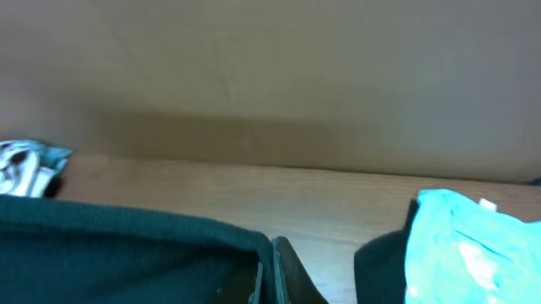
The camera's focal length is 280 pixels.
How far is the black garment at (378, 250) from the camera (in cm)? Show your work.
Real span ≈ 8.0 cm
Opposite edges: (361, 248), (404, 254)
Span in the image = √((404 - 361)² + (254 - 248)²) = 43 px
Distance = focal length · real span / span in the image = 280 · 8.0 / 43 = 52.1 cm
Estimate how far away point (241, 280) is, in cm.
6.2
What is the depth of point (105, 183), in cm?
72.1
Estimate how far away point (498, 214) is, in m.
0.551
